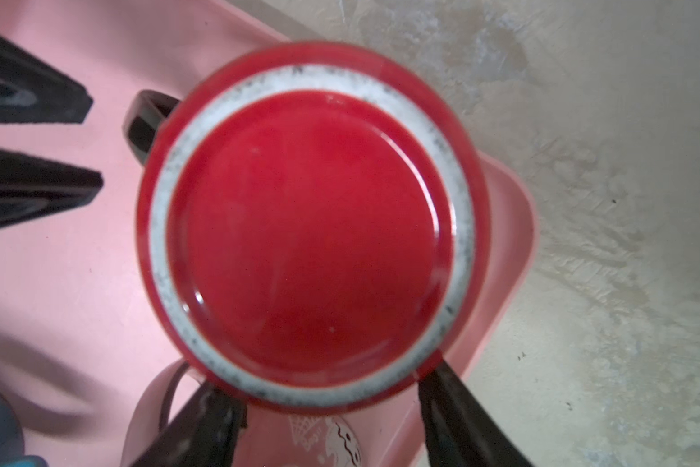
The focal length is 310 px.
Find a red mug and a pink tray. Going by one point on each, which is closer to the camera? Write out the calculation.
Red mug: pixel (312, 204), depth ≈ 6.6 cm
Pink tray: pixel (27, 304), depth ≈ 15.9 cm
Comparison: 6.6 < 15.9
Answer: red mug
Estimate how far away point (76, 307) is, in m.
0.159
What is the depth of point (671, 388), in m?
0.160
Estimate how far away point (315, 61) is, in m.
0.060
